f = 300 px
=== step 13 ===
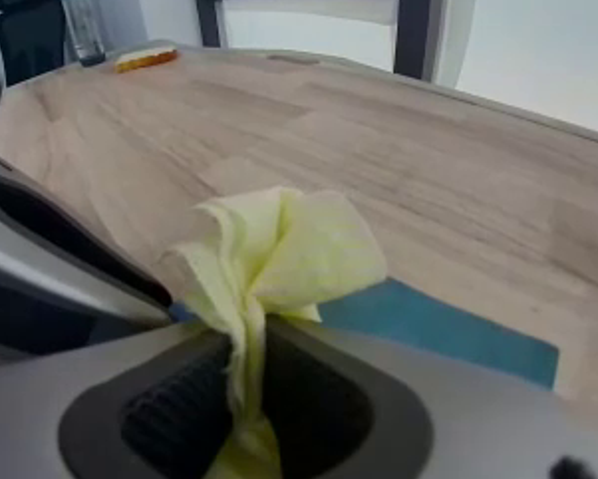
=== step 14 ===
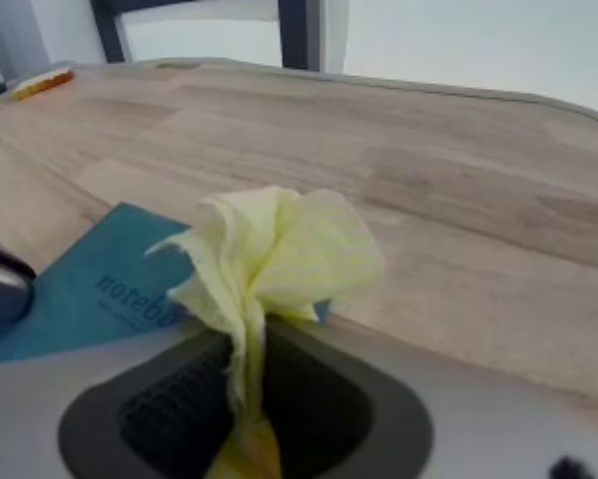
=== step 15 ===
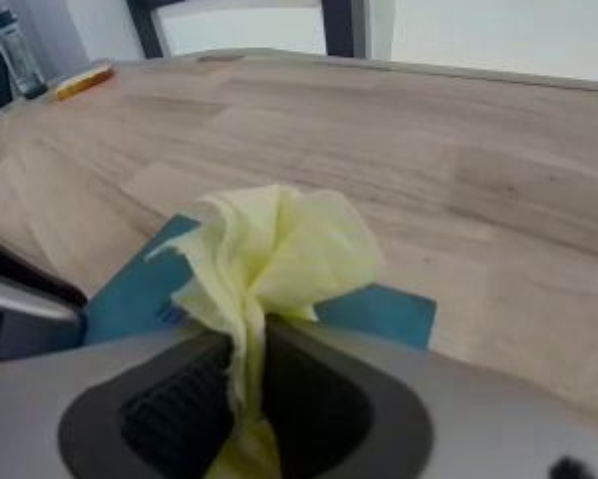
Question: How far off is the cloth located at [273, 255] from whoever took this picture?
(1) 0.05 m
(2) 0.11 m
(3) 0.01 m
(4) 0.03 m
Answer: 2

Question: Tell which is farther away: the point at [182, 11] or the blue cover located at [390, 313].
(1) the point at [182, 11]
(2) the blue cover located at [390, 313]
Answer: 1

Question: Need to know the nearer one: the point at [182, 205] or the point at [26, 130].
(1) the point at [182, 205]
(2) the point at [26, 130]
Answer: 1

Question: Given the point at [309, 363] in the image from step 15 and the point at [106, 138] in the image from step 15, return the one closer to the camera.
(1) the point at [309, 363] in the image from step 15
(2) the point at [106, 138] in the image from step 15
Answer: 1

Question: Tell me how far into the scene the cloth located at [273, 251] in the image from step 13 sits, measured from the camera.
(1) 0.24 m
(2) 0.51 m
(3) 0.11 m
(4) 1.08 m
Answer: 3

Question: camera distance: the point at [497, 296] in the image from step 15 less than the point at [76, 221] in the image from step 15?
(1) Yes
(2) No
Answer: 1

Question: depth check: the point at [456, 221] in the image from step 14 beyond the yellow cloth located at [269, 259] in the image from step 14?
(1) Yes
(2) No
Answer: 1

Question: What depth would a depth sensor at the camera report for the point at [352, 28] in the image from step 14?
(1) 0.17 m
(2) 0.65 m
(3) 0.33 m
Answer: 2

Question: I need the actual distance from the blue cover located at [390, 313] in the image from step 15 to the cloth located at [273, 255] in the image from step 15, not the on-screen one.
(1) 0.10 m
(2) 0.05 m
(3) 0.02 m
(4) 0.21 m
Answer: 2

